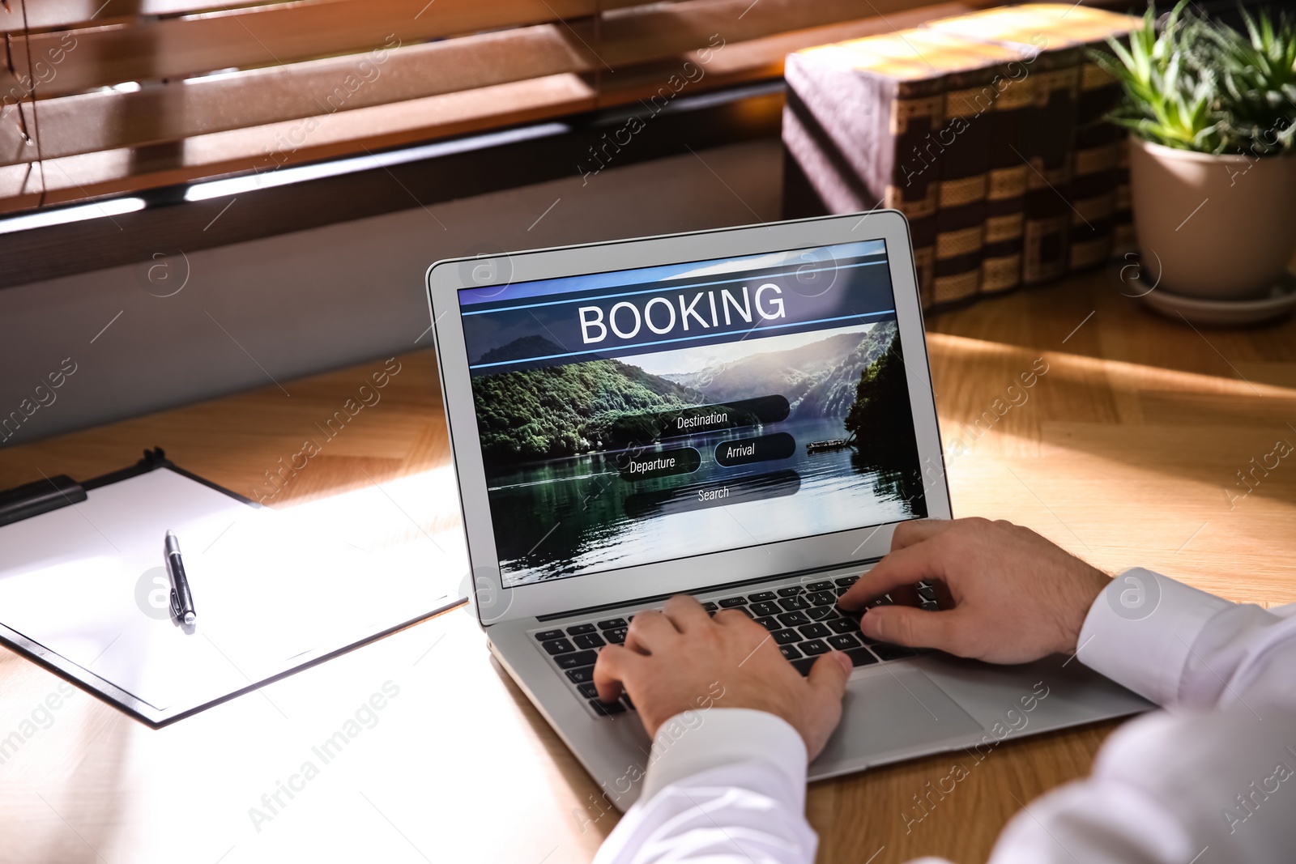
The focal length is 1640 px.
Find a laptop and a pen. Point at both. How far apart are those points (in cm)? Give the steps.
Laptop: at (713, 475), depth ≈ 108.9 cm
Pen: at (178, 582), depth ≈ 108.7 cm
Offset in the image plane ≈ 36.1 cm
Depth offset = 108.9 - 108.7 = 0.2 cm
Distance = sqrt(offset in the image plane^2 + depth offset^2) = sqrt(36.1^2 + 0.2^2) = 36.1 cm
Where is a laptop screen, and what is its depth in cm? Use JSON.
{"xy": [688, 407], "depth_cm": 109.0}
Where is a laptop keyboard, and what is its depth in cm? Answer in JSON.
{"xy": [769, 608], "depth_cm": 104.7}
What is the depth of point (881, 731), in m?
0.943
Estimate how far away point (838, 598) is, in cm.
105.1
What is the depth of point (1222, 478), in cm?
126.2
